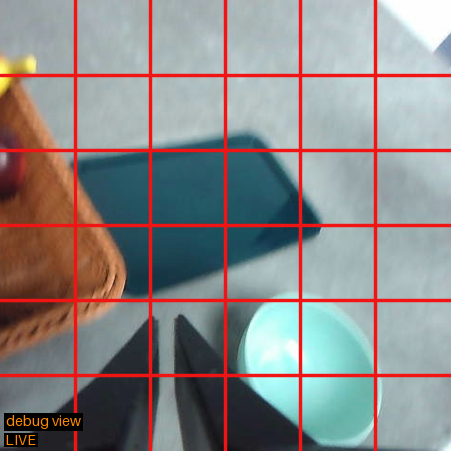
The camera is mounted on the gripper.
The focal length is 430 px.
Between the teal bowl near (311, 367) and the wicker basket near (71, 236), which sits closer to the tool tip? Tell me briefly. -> The wicker basket is the closer one.
